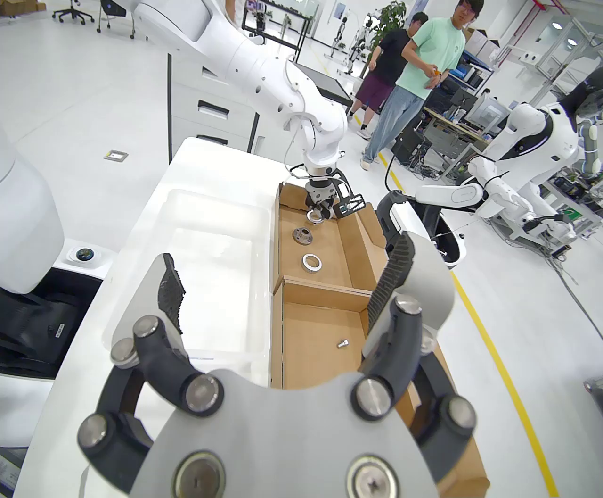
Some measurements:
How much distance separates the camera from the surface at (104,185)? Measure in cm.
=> 145.8
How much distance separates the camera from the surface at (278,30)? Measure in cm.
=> 383.0
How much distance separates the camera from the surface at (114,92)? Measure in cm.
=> 226.0
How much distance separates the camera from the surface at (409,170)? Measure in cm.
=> 344.9
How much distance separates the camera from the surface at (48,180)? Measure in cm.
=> 134.5
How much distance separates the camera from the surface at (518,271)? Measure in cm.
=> 251.1
